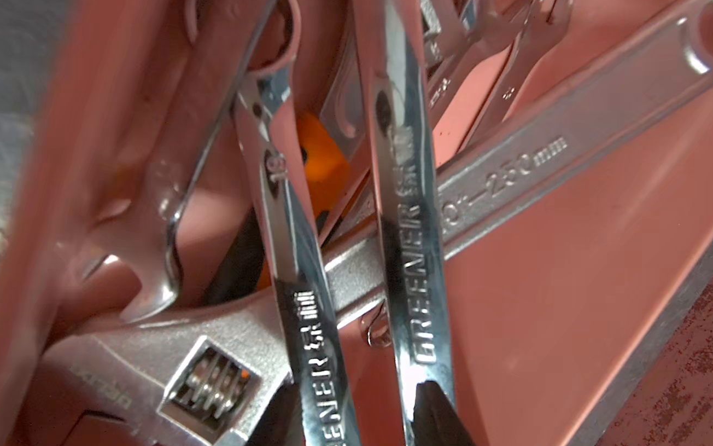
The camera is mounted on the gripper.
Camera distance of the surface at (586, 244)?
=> The camera is separated from the surface at (586, 244) by 13.5 centimetres.
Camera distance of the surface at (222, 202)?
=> The camera is separated from the surface at (222, 202) by 12.1 centimetres.
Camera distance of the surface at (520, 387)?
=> The camera is separated from the surface at (520, 387) by 14.3 centimetres.
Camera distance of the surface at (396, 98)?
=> The camera is separated from the surface at (396, 98) by 9.5 centimetres.
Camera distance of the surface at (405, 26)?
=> The camera is separated from the surface at (405, 26) by 9.1 centimetres.
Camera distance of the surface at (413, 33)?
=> The camera is separated from the surface at (413, 33) by 9.1 centimetres.
